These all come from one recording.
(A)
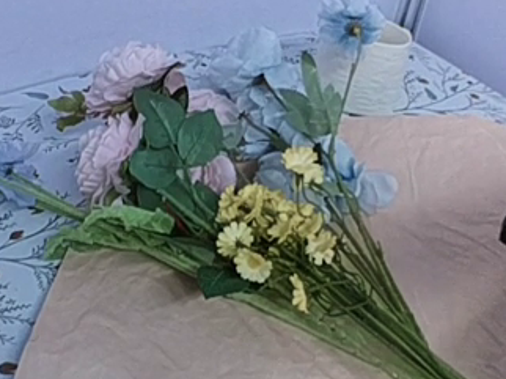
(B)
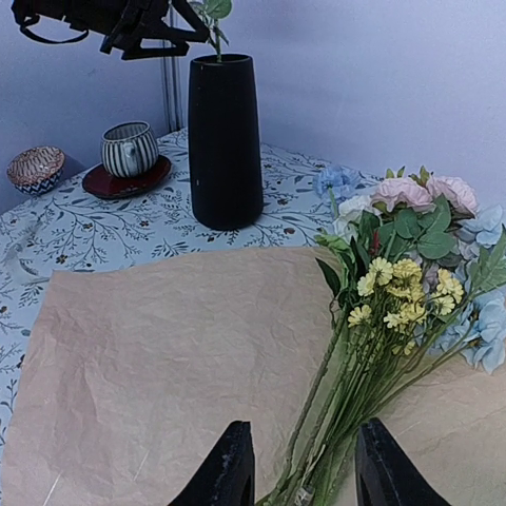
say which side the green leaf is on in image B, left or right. right
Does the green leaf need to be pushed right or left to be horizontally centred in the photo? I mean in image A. right
